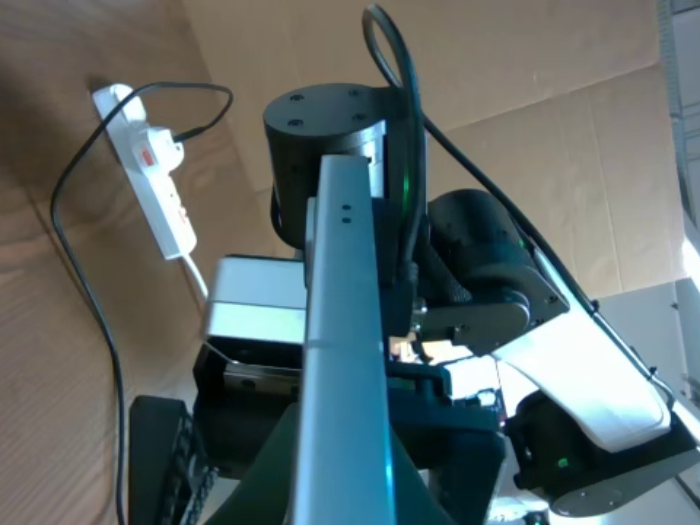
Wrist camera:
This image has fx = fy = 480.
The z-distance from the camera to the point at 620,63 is 82.3 centimeters.
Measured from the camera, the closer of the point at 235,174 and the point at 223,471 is the point at 223,471.
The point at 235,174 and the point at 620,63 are 70.7 centimeters apart.
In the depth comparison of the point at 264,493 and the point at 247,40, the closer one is the point at 264,493.
